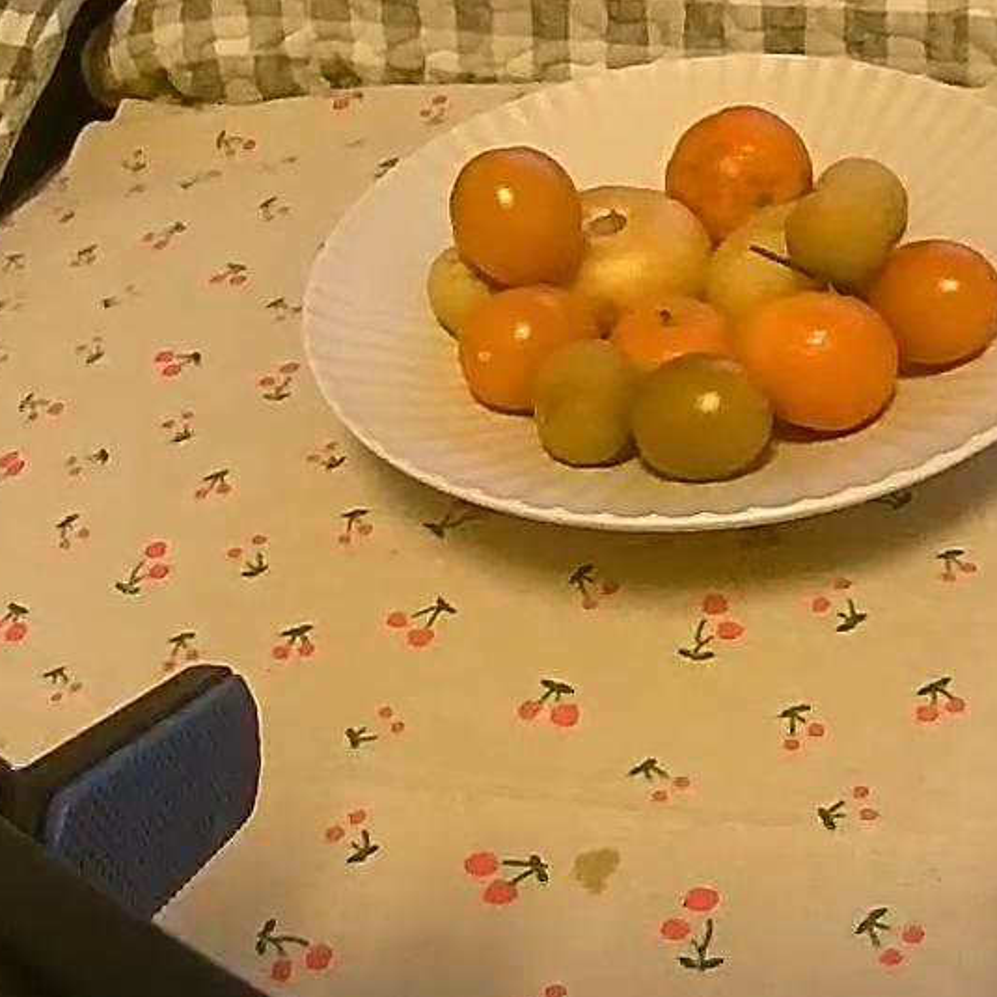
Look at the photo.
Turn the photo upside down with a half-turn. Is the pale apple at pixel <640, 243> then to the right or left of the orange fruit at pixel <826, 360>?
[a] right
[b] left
a
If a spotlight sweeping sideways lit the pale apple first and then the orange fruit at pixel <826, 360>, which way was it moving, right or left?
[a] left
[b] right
b
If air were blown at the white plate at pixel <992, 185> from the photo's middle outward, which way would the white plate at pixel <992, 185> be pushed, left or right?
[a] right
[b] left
a
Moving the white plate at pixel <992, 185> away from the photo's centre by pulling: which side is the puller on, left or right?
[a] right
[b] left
a
